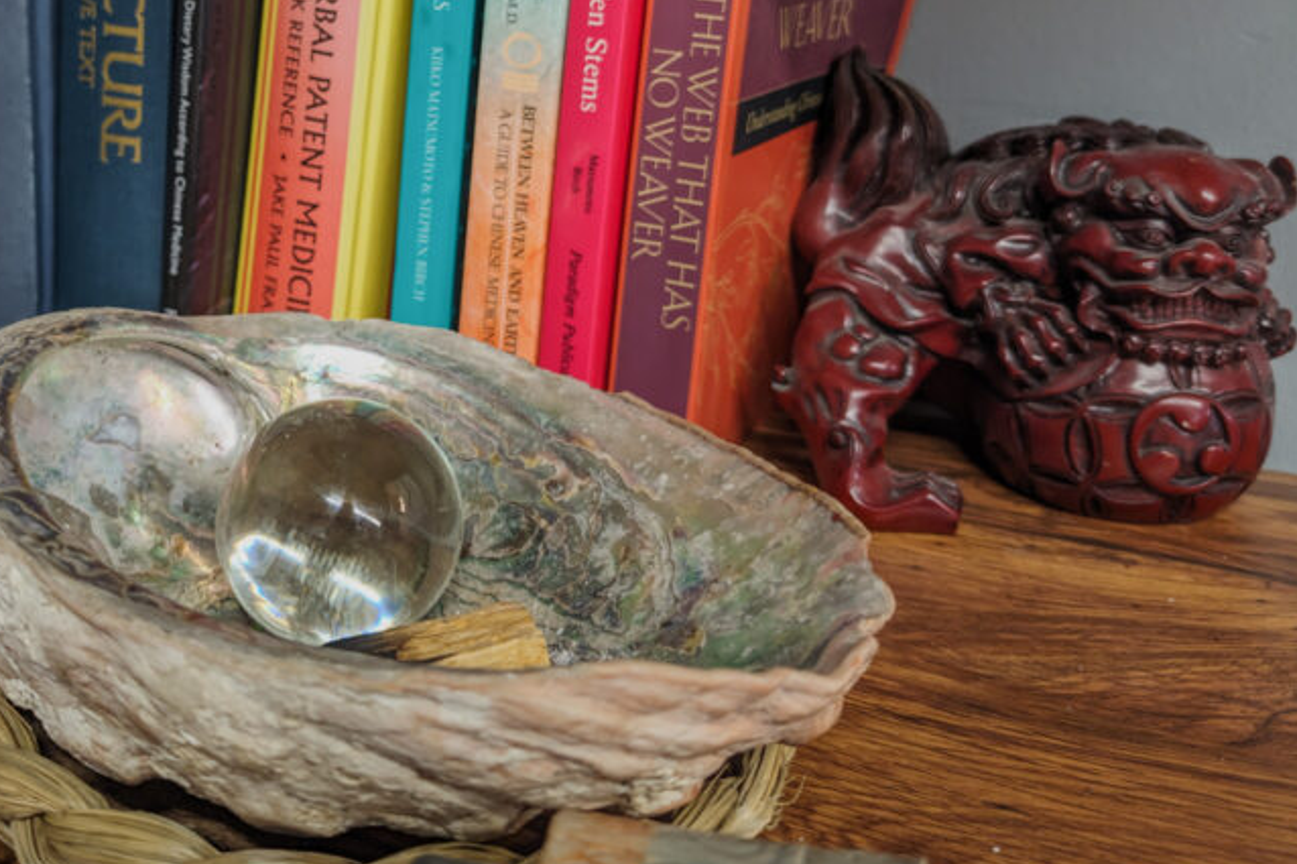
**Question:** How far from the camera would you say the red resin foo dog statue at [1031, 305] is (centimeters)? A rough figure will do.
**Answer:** 49 cm

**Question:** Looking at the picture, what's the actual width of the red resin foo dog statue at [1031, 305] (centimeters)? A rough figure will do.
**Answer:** 13 cm

